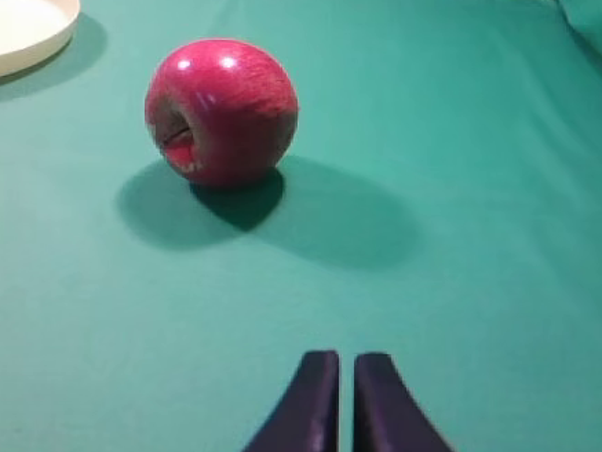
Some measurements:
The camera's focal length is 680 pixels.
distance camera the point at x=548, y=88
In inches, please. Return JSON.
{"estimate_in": 18.8}

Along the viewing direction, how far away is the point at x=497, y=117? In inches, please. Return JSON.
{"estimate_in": 17.4}

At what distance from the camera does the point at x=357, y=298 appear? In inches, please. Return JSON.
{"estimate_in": 12.0}

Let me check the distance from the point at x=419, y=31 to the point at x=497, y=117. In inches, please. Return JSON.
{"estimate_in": 5.6}

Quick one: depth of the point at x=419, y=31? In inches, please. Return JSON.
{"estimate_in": 21.6}

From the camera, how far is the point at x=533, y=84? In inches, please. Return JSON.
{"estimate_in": 19.0}

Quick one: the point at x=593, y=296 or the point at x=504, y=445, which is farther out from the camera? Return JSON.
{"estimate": "point at x=593, y=296"}

